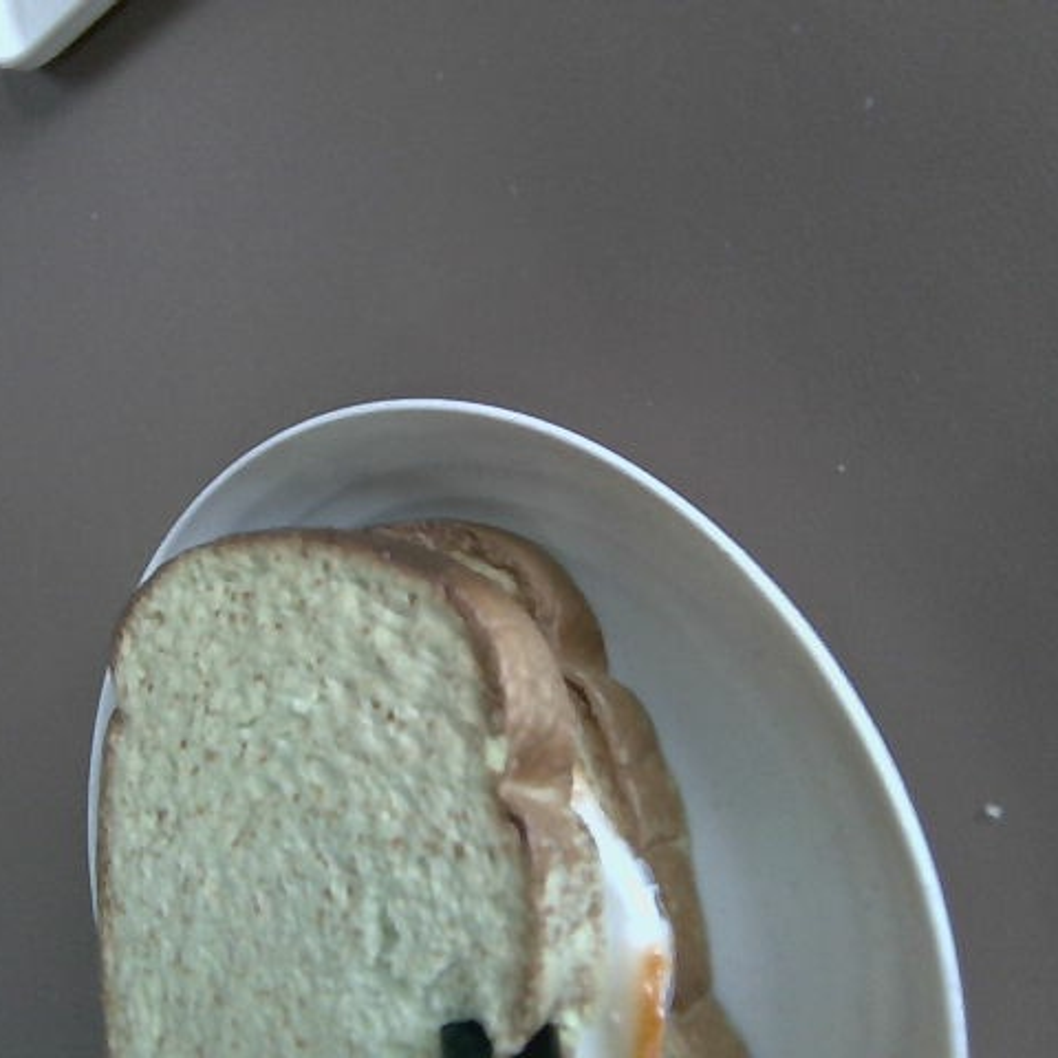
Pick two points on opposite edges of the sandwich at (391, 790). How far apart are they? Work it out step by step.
True size ≈ 10.6 cm
Edge pixels: (100, 790), (675, 790)
Size in the image = 675 - 100 = 575 px
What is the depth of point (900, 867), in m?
0.145
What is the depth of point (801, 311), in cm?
17.4
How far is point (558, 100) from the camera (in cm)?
20.4
